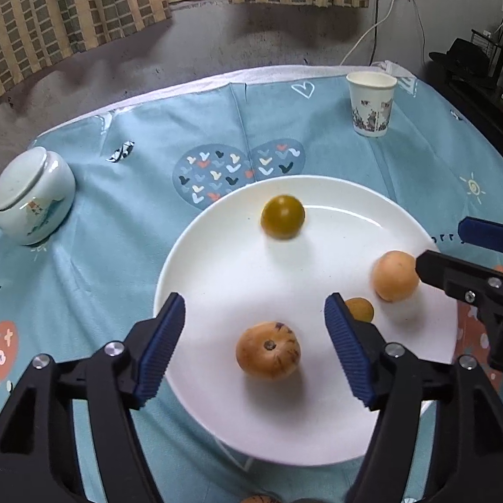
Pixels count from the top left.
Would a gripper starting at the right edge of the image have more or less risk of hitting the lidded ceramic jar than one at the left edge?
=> less
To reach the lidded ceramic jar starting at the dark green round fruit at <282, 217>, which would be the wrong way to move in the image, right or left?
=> right
